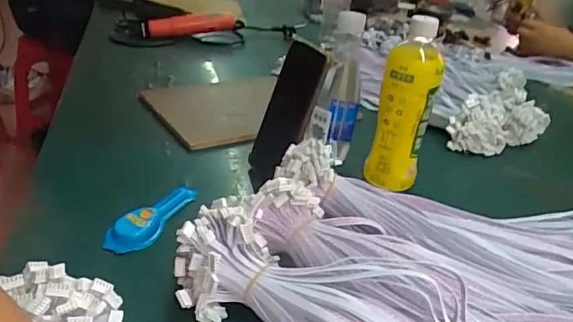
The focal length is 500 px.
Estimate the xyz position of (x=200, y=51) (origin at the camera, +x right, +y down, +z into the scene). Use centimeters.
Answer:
(-20.8, -26.7, 122.3)

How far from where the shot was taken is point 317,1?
1320 mm

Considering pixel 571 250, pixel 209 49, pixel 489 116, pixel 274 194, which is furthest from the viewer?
pixel 209 49

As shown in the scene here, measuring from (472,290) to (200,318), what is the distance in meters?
0.226

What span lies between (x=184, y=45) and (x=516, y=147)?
0.815m

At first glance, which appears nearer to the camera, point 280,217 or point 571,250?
point 280,217

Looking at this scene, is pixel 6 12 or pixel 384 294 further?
pixel 6 12

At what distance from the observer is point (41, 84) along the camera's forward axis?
8.755 ft

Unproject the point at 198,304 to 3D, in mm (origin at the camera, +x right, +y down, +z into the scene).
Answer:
(-68, 111, 389)

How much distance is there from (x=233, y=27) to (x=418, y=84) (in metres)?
0.795

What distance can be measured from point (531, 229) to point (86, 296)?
449 millimetres

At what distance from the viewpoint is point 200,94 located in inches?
35.99

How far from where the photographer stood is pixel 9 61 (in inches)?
89.86

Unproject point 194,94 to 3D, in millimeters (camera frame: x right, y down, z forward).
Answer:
(-165, -119, 907)

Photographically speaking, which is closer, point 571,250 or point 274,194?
point 274,194

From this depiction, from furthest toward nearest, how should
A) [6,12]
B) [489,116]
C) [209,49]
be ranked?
[6,12]
[209,49]
[489,116]

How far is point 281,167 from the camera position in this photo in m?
0.541

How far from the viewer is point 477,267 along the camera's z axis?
17.68 inches

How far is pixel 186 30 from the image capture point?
127.6 centimetres

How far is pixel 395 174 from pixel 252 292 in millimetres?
283

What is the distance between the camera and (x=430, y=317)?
0.374 m

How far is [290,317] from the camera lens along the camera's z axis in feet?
1.206

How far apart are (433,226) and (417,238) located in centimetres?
4.3
